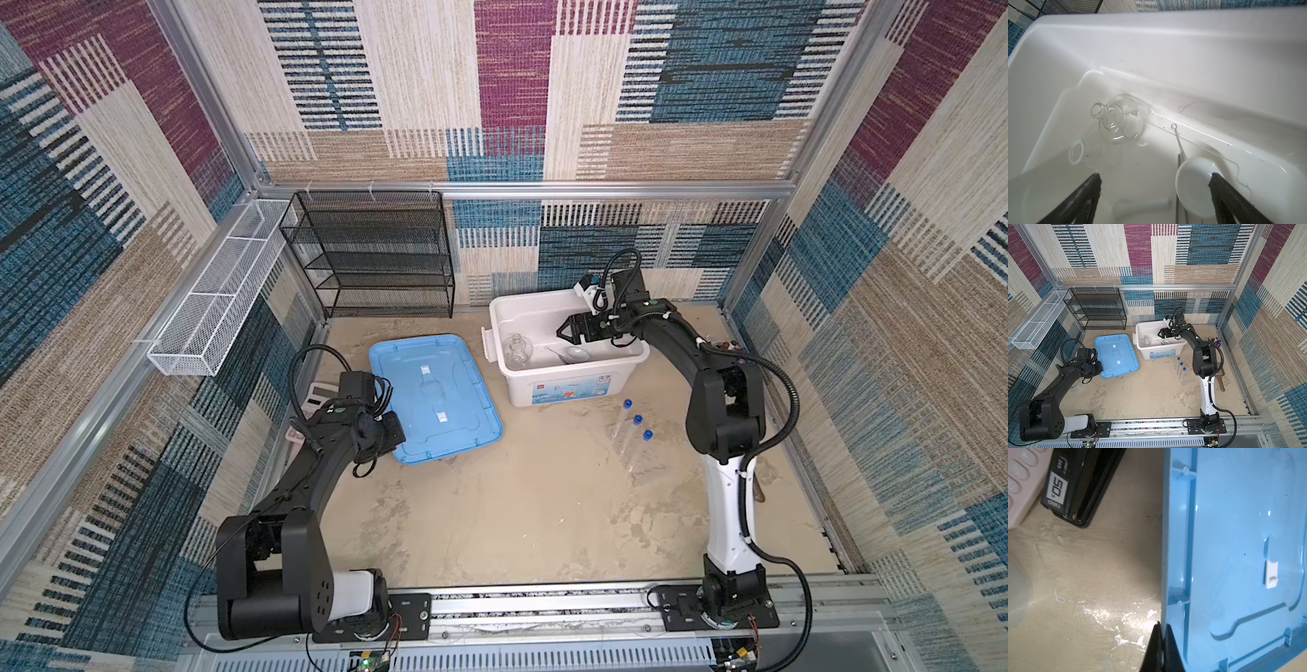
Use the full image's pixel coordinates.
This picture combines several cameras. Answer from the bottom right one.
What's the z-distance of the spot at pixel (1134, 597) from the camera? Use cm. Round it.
17 cm

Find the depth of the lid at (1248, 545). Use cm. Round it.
12 cm

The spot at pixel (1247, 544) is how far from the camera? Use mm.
119 mm

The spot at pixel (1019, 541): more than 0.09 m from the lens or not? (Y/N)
Y

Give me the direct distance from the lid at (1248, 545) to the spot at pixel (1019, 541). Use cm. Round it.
23 cm

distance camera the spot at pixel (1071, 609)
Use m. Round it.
0.16 m

